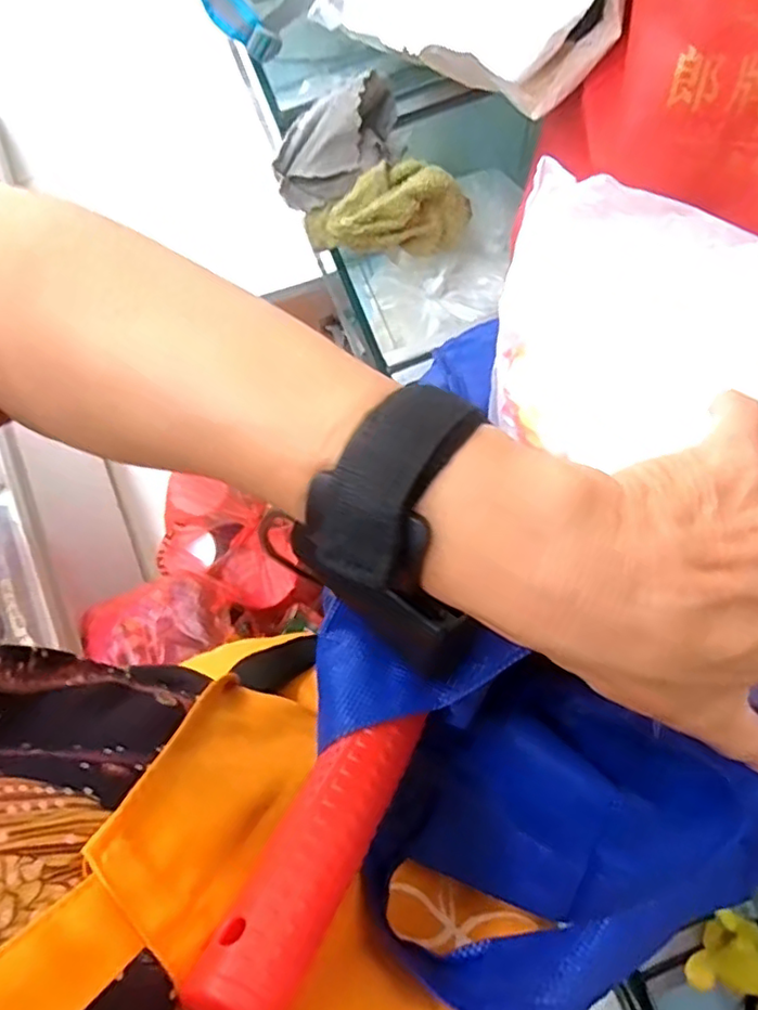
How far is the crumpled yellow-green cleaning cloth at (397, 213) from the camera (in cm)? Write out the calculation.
Edge pixels: (306, 213), (469, 220)
Physical span ≈ 13.1 cm
Apparent span = √((469 − 306)² + (220 − 213)²) = 163 px
Focal length ≈ 650 px
Distance = focal length × physical span ÷ apparent span = 650 × 13.1 ÷ 163 = 52.2 cm
